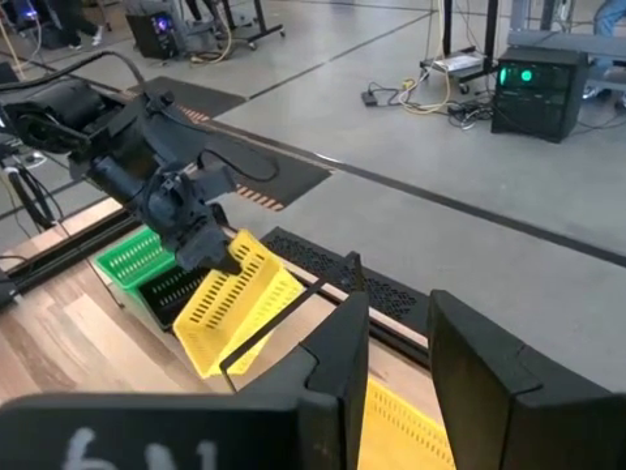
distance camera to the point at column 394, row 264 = 1.97 metres.
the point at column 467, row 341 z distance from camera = 0.07 metres.
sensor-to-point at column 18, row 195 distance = 1.59 metres.
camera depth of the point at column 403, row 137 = 2.95 metres.
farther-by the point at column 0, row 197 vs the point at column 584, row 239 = 1.14 metres.
